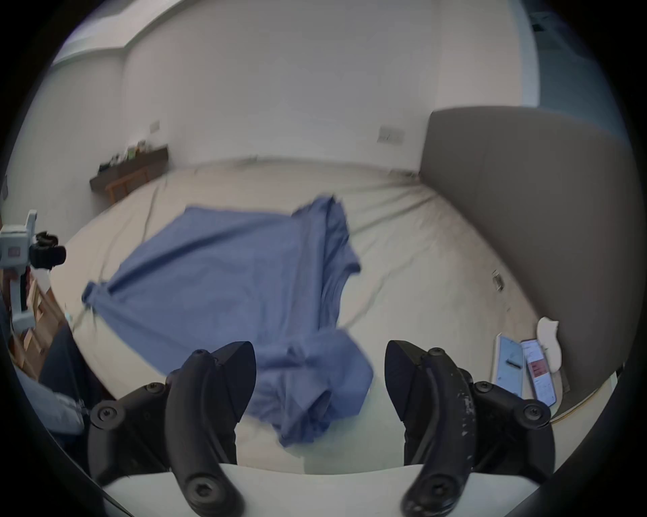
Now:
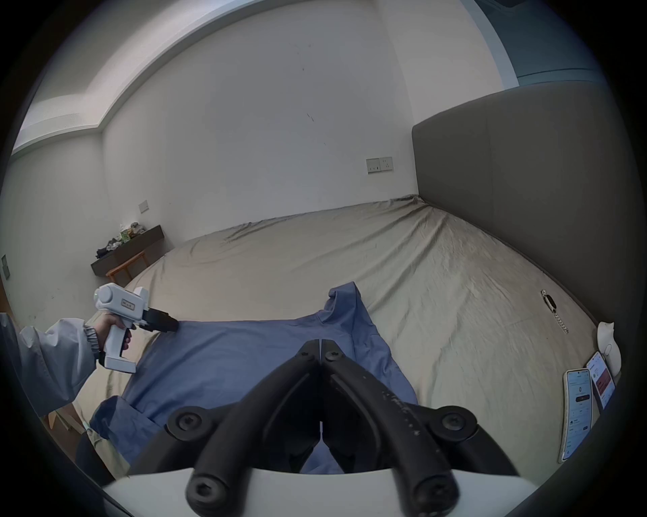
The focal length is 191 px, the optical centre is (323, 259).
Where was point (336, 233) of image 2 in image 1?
[334, 180]
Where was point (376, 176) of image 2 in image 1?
[384, 145]
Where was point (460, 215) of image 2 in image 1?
[448, 198]
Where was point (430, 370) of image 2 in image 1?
[380, 280]
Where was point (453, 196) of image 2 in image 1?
[446, 180]
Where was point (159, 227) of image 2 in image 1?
[165, 148]
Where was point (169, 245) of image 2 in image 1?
[172, 165]
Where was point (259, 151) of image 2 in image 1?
[282, 94]
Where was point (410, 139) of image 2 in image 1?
[426, 122]
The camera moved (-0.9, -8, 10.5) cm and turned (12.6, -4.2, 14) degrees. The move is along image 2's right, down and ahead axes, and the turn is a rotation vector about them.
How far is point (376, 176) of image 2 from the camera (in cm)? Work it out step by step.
In image 1: (384, 145)
Lens distortion: too large to triangulate
Estimated depth ≈ 117.7 cm
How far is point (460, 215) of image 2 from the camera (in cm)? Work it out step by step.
In image 1: (448, 198)
Lens distortion: too large to triangulate
Estimated depth ≈ 69.7 cm
